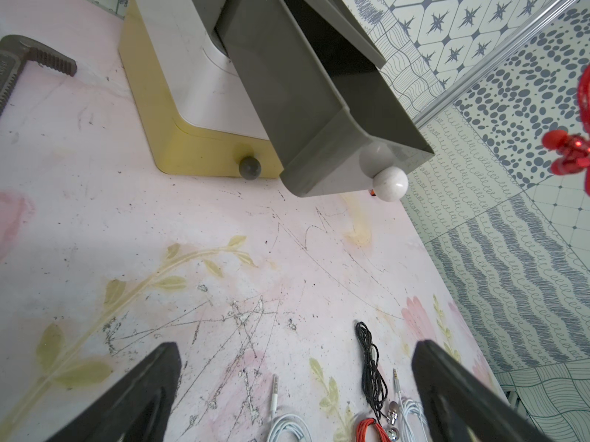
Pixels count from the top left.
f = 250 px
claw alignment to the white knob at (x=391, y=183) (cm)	right by 7.8, then up by 1.8
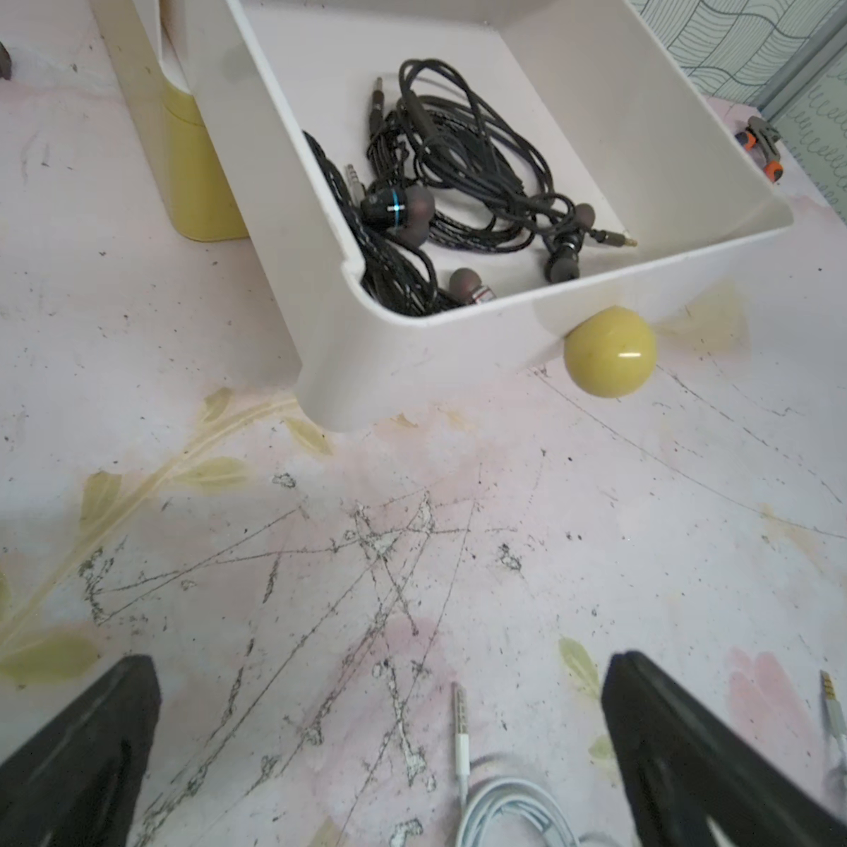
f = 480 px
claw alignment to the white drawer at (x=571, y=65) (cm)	right by 9.7, then up by 12.6
